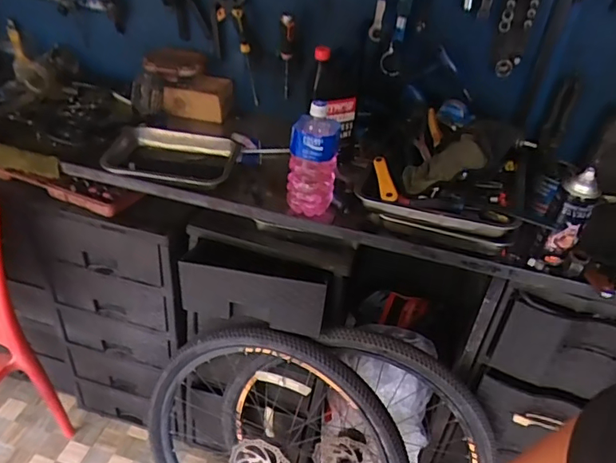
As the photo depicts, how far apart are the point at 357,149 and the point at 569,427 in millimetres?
950

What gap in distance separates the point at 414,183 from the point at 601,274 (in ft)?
1.168

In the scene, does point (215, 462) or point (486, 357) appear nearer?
point (486, 357)

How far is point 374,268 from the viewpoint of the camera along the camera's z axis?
141.2 centimetres

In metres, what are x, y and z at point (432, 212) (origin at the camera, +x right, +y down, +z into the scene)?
(0.212, -0.032, 0.859)

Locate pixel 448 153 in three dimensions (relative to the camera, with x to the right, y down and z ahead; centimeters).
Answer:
(25.6, -14.2, 92.0)

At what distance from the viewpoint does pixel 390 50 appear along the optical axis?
3.654 feet

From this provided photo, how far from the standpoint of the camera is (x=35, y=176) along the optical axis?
109.1cm

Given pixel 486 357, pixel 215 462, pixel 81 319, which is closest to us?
pixel 486 357

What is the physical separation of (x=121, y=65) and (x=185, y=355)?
0.791m

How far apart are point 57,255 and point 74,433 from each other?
61.9 cm

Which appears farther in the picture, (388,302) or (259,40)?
(388,302)

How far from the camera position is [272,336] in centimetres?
106.1

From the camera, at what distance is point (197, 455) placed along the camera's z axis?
56.24 inches

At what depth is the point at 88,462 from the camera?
1428mm

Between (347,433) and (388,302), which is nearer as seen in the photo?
(347,433)

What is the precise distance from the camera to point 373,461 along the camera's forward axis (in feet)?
3.726

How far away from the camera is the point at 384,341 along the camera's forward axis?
103.6 cm

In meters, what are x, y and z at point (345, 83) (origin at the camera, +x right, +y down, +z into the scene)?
(0.085, -0.341, 1.159)

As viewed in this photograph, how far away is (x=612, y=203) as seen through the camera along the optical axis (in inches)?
42.80

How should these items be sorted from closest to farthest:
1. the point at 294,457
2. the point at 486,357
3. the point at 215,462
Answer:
the point at 486,357 → the point at 294,457 → the point at 215,462

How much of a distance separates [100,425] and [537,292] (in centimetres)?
129.1

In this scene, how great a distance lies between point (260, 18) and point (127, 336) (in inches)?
33.20
